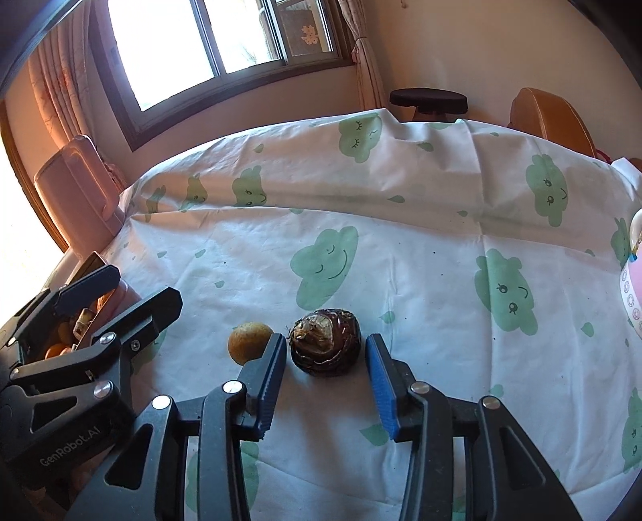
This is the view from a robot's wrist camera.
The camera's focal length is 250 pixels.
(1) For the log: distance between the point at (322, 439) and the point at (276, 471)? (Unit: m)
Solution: Straight-line distance, the point at (322, 439) to the point at (276, 471): 0.029 m.
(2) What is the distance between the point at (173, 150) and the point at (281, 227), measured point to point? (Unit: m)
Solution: As the crow flies, the point at (173, 150) to the point at (281, 227) is 1.133 m.
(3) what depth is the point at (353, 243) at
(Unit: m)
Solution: The point at (353, 243) has a depth from the camera of 0.171 m.
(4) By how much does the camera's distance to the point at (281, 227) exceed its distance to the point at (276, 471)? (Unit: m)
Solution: In this image, the point at (281, 227) is behind the point at (276, 471) by roughly 0.112 m.
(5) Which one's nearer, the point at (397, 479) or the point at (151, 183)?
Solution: For the point at (397, 479) versus the point at (151, 183), closer to the camera is the point at (397, 479).
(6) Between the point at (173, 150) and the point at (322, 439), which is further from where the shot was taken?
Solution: Of the point at (322, 439) and the point at (173, 150), the more distant from the viewpoint is the point at (173, 150).
